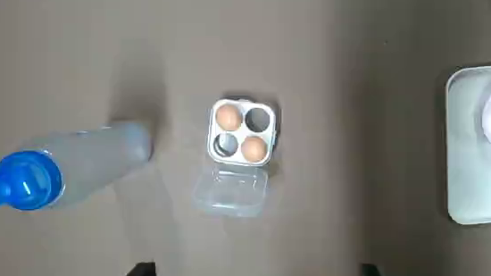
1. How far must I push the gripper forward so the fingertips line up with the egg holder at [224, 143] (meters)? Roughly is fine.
0.43
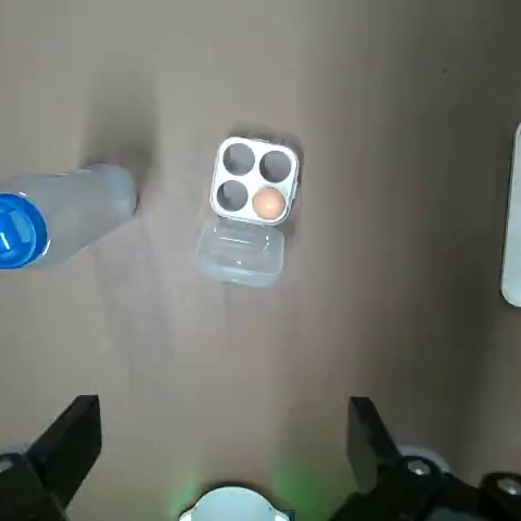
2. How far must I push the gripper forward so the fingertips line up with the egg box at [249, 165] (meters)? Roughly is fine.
0.42
